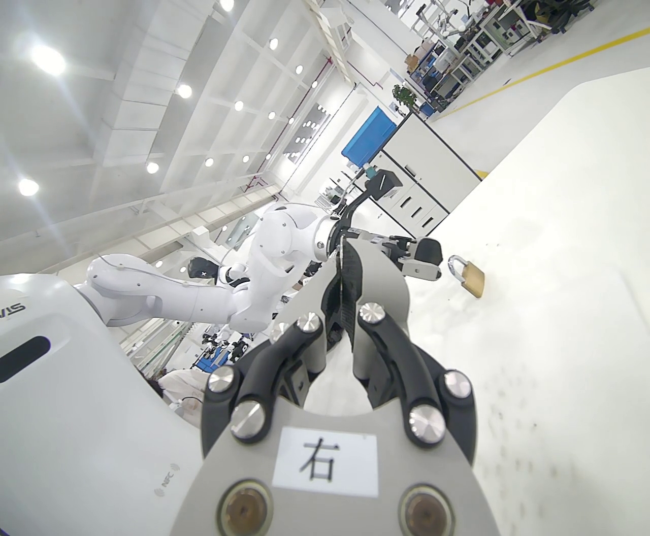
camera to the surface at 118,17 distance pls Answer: 2.3 m
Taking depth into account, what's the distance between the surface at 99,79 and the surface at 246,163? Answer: 3.7 m
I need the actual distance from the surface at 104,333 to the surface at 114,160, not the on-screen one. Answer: 4.4 m
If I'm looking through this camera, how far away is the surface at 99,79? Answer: 2.6 m
